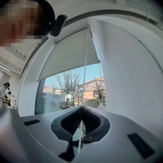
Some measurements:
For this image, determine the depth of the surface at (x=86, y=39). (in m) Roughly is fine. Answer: approx. 0.41m
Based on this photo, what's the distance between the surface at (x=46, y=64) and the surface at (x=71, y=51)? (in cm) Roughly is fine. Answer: approx. 40cm
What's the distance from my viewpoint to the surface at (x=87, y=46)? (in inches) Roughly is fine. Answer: approx. 14in
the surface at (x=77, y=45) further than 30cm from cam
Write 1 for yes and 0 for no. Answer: 1
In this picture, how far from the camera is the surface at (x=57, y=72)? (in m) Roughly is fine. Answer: approx. 0.38m
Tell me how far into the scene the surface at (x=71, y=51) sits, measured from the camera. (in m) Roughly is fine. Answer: approx. 0.41m
